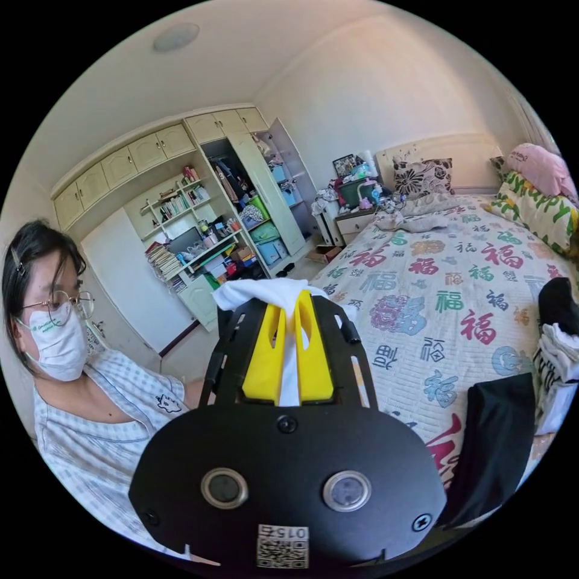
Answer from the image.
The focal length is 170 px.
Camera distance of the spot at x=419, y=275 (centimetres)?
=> Roughly 55.4 centimetres from the viewpoint.
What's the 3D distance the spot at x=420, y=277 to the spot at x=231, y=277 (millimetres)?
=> Estimated: 2356 millimetres.
